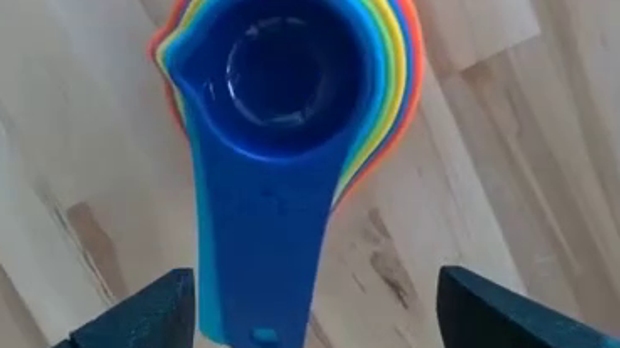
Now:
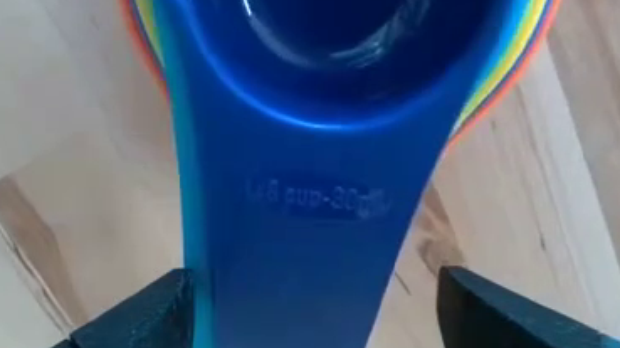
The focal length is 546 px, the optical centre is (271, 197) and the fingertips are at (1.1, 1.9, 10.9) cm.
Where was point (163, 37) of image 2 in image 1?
[187, 117]
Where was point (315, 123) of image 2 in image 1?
[271, 159]
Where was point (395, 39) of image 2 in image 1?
[313, 110]
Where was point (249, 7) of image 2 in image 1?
[234, 94]
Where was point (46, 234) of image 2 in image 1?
[107, 244]
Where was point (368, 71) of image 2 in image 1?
[299, 128]
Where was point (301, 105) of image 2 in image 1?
[264, 149]
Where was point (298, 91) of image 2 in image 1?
[262, 141]
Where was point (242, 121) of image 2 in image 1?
[232, 159]
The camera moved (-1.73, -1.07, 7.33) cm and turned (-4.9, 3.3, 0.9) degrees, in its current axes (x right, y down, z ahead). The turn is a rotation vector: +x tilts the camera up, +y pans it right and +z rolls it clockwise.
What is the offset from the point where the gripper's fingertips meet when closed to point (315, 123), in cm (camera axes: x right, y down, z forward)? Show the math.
In image 1: (271, 159)
Lens distortion: small
Corrected for the turn = (271, 159) rotated by (4.9, -3.3, -0.9) degrees = (238, 112)
Disparity in x = 238 − 315 = -77 px
Pixels from centre = 238 − 271 = -33 px
Depth = (focal length × move right − pixels from centre × move ahead) / disparity = (546 × (-1.73) − (-33) × 7.33) / (-77) = (-944.58 − (-241.89)) / (-77) = -702.69 / (-77) = 9.1 cm
Right of the camera = (x − centre x) × depth / focal length = (315 − 271) × 9.1 / 546 = 0.7 cm
Down from the camera = (y − centre y) × depth / focal length = (123 − 197) × 9.1 / 546 = -1.2 cm
Offset = (right, down, depth) − fingertips = (0.7, -1.2, 9.1) − (1.1, 1.9, 10.9) = (-0.4, -3.1, -1.8) cm
Is that point where the fingertips would close? no
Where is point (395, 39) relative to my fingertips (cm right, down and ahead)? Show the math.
In image 1: (313, 110)
Lens distortion: small
Corrected for the turn = (313, 110) rotated by (4.9, -3.3, -0.9) degrees = (280, 61)
Disparity in x = 280 − 395 = -115 px
Pixels from centre = 280 − 271 = 9 px
Depth = (focal length × move right − pixels from centre × move ahead) / disparity = (546 × (-1.73) − 9 × 7.33) / (-115) = (-944.58 − 65.97) / (-115) = -1010.55 / (-115) = 8.8 cm
Right of the camera = (x − centre x) × depth / focal length = (395 − 271) × 8.8 / 546 = 2.0 cm
Down from the camera = (y − centre y) × depth / focal length = (39 − 197) × 8.8 / 546 = -2.5 cm
Offset = (right, down, depth) − fingertips = (2.0, -2.5, 8.8) − (1.1, 1.9, 10.9) = (0.9, -4.4, -2.1) cm
Is that point where the fingertips would close? no
